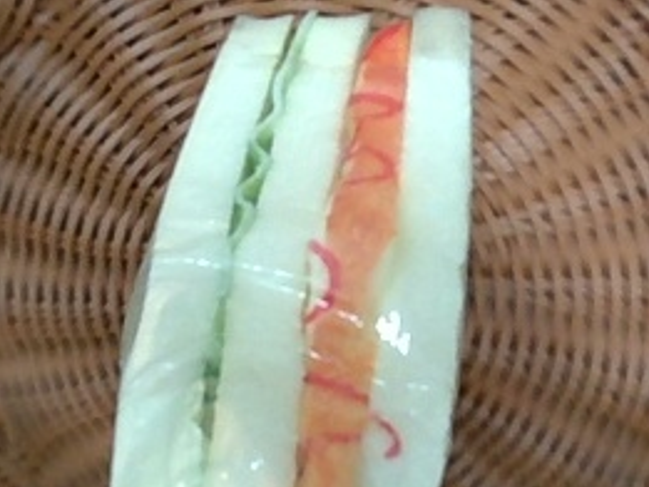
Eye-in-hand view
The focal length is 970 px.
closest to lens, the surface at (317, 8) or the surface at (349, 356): the surface at (349, 356)
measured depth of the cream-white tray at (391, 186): not in frame
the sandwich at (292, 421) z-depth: 13.9 centimeters
